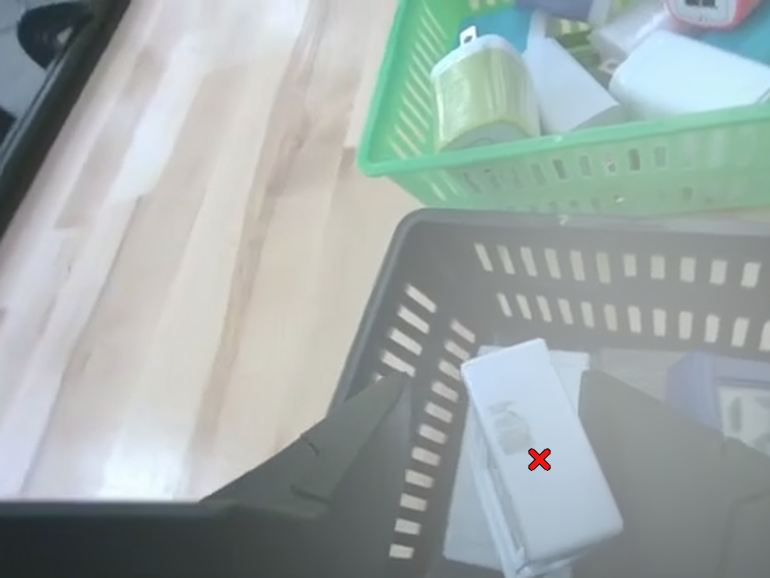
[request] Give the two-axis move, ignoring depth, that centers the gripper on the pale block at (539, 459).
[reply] Correction is 0.008 meters to the right and 0.012 meters down.
